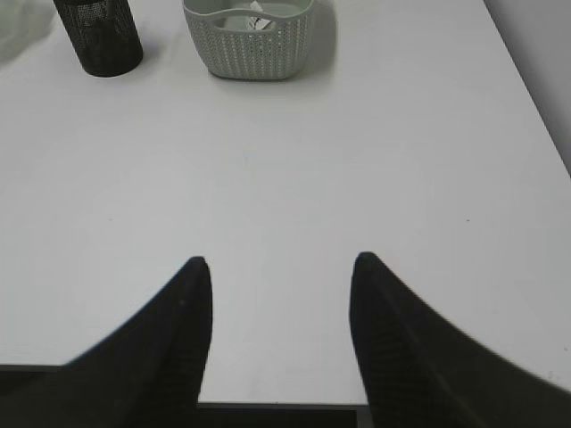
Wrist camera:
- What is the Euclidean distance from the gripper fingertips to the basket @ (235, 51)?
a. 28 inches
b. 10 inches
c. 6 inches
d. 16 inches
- d.
